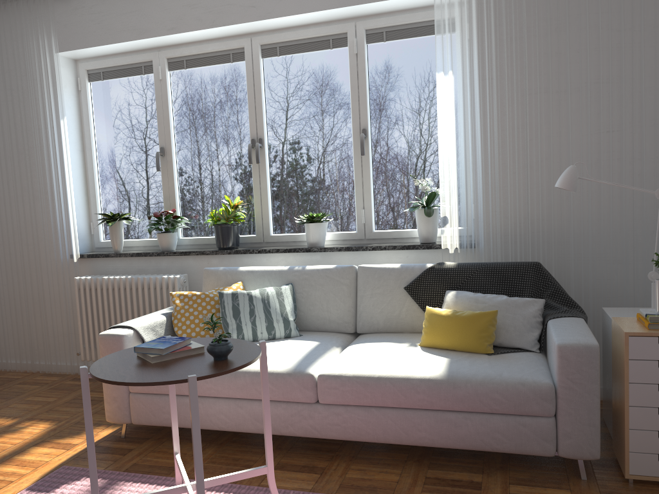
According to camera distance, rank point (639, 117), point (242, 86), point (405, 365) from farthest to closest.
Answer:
point (242, 86) → point (639, 117) → point (405, 365)

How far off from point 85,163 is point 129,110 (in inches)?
22.1

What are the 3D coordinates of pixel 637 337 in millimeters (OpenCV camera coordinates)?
(1229, 321, 2277)

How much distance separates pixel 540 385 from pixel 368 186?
1918 mm

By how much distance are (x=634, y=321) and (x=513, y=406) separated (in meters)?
0.65

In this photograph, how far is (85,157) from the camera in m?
4.55

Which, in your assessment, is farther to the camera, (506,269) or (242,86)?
(242,86)

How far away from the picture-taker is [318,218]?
3761 millimetres

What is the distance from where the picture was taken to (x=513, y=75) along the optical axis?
10.7 ft

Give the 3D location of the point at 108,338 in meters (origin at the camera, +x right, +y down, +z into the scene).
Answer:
(-1.16, 0.43, 3.00)

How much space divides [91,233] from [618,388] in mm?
3878

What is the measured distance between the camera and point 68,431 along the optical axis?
10.7 feet

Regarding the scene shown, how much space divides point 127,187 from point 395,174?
2.13 m

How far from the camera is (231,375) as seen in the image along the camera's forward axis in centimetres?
280

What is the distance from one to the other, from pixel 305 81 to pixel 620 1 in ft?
6.44

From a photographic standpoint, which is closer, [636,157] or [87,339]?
[636,157]

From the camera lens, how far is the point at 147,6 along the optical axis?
400 centimetres

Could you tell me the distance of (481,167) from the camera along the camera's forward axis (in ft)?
11.1

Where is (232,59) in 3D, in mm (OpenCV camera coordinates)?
(-702, -1422, 4107)

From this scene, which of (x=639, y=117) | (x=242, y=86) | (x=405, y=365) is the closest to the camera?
(x=405, y=365)

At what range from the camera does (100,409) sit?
3606mm

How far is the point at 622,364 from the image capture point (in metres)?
2.35

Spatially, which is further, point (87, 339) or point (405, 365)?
point (87, 339)
